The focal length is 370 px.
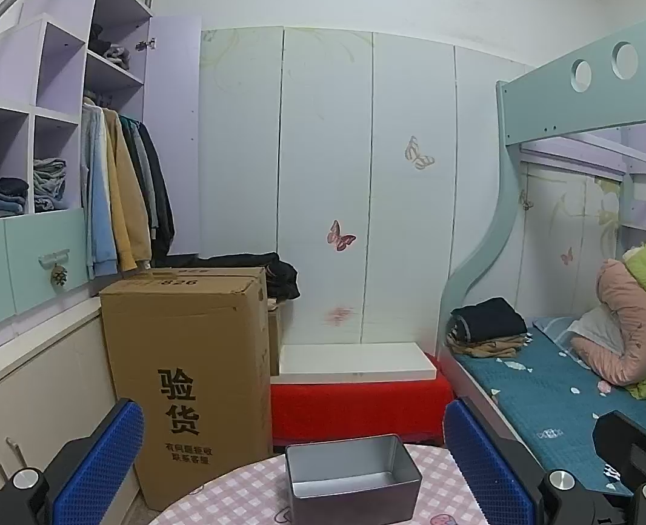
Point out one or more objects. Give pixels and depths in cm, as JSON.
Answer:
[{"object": "tall brown cardboard box", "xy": [189, 376], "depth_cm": 95.8}]

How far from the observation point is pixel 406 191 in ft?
5.407

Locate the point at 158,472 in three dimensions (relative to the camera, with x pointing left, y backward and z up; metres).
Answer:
(0.542, -1.015, -0.691)

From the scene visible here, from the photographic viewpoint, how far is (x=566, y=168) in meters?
1.625

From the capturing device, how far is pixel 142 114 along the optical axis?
4.668 ft

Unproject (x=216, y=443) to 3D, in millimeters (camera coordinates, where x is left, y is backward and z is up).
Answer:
(318, -1002, -541)

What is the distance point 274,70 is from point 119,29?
0.786m

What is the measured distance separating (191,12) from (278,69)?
0.553 metres

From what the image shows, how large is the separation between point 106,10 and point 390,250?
1688 mm

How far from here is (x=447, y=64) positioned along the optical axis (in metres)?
1.549

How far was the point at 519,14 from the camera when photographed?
59.48 inches

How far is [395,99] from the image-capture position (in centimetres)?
157.4

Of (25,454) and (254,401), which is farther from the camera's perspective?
(254,401)

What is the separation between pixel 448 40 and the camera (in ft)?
5.027

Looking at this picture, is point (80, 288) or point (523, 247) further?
point (523, 247)

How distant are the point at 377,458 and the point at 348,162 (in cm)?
136.7

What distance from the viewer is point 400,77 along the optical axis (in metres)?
1.557

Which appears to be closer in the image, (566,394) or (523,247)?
(566,394)
